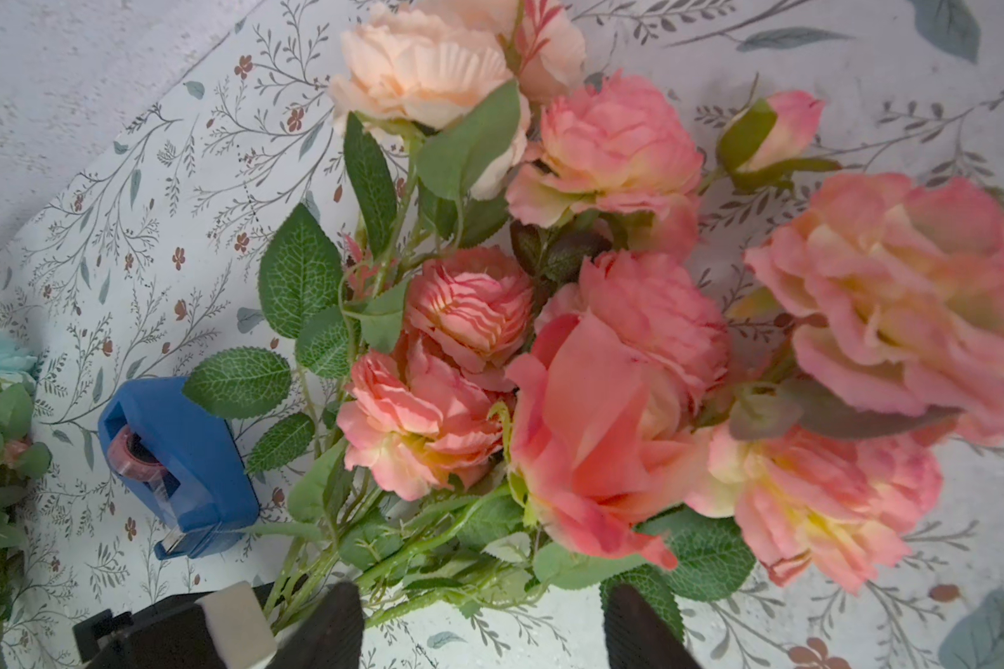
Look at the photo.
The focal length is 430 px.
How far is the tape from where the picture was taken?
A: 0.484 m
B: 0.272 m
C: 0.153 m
B
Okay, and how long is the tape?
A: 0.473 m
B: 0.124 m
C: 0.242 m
B
